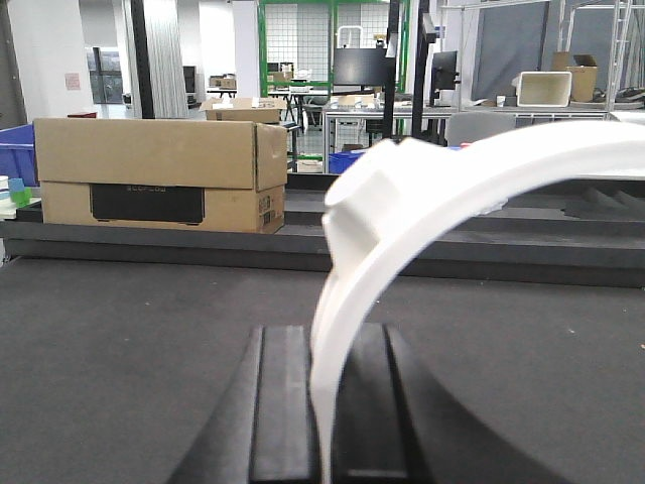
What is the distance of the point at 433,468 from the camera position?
0.211ft

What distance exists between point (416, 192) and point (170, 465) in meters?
0.55

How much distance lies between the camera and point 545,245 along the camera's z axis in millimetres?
913

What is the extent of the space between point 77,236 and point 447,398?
110.0 cm

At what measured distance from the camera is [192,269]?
102.0cm

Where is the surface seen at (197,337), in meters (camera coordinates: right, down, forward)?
(-0.193, 0.172, 0.774)

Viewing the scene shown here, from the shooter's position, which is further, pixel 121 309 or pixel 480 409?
pixel 121 309

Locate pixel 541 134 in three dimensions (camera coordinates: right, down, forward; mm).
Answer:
(35, -15, 80)

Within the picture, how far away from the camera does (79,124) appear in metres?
1.01

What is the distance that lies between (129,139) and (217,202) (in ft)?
0.70

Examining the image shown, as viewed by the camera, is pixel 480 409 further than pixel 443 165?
Yes

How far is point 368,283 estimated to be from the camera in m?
0.08

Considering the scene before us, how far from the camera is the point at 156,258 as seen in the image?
1.05m

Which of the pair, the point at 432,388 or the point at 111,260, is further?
the point at 111,260

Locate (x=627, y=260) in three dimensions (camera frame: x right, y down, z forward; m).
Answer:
(0.550, 0.062, 0.907)

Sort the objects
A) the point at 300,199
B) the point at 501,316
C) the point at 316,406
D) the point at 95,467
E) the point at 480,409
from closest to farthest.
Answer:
the point at 316,406
the point at 95,467
the point at 480,409
the point at 501,316
the point at 300,199

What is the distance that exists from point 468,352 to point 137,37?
177.1cm

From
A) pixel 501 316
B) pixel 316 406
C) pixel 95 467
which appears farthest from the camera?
pixel 501 316

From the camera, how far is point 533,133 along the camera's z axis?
0.268 ft

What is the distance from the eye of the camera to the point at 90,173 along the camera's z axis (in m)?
1.03

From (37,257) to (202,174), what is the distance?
0.42 metres

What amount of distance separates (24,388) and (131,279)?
34.0cm

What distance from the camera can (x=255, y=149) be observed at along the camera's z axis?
985 mm
